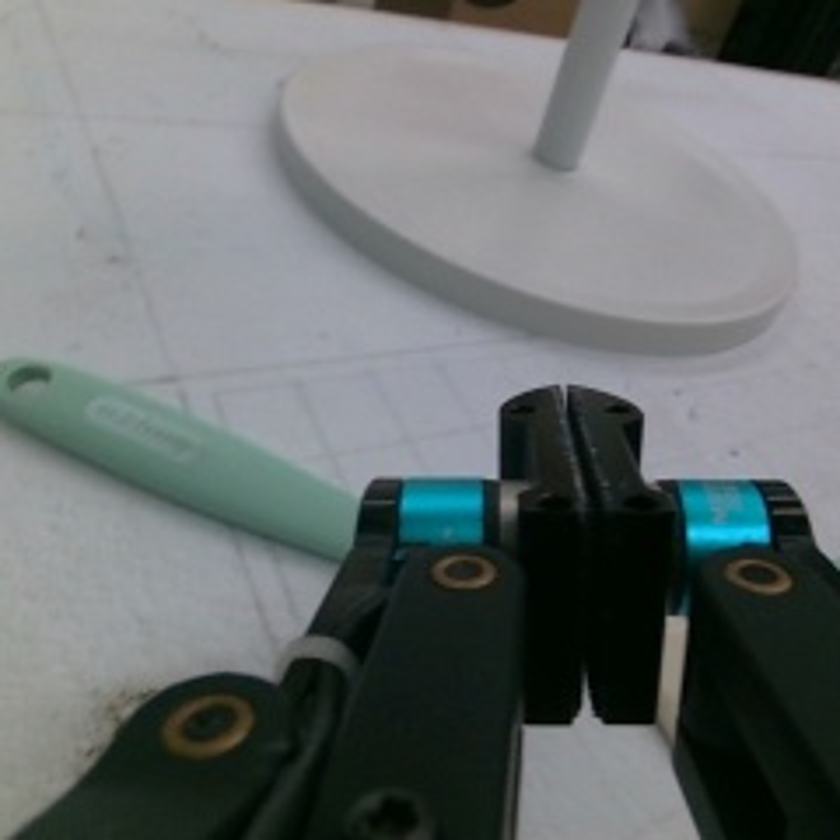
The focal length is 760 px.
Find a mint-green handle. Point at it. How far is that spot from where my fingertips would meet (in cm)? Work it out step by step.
Where the fingertips would meet: at (555, 469), depth ≈ 11.4 cm
Mint-green handle: at (176, 456), depth ≈ 15.3 cm
Forward = object depth - fingertip depth = 15.3 - 11.4 = 3.9 cm
Right of the fingertips ≈ -7.3 cm
Down from the fingertips ≈ 0.0 cm
Straight-line distance = sqrt(forward^2 + right^2 + down^2) = sqrt(3.9^2 + (-7.3)^2 + 0.0^2) = 8.3 cm
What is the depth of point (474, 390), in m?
0.202
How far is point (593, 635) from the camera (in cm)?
7.6
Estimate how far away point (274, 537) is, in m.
0.151
